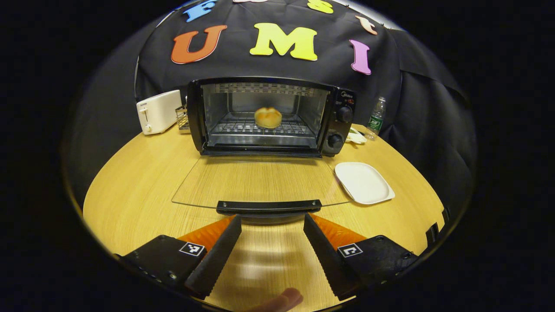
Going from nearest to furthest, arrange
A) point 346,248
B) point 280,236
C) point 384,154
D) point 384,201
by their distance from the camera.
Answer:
point 346,248 → point 280,236 → point 384,201 → point 384,154

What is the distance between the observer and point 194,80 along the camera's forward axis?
0.176m

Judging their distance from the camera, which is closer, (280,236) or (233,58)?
(280,236)

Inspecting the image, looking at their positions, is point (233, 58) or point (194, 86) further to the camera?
point (233, 58)

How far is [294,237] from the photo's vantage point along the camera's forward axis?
15.5 centimetres

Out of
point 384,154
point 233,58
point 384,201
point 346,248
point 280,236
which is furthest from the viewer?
point 233,58

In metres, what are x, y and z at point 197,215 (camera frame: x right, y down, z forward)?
(-0.115, 0.096, 0.166)

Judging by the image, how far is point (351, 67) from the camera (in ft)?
1.615

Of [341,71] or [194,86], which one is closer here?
[194,86]

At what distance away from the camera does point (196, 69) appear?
1.435 feet

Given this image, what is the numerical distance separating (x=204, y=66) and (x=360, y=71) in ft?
2.596

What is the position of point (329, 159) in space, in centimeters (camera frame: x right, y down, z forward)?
(12.9, 0.3, 31.5)

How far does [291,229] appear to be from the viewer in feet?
0.543

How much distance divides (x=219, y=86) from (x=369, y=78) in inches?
31.49

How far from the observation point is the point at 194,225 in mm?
150

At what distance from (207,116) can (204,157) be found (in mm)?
106

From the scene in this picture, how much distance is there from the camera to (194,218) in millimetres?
160

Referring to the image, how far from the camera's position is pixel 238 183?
0.233 metres

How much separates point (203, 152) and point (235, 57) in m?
0.529

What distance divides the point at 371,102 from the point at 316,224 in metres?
0.844

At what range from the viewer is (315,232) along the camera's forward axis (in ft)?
0.340

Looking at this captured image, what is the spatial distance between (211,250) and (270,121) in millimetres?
285

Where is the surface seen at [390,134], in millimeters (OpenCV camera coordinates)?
(763, -183, 672)
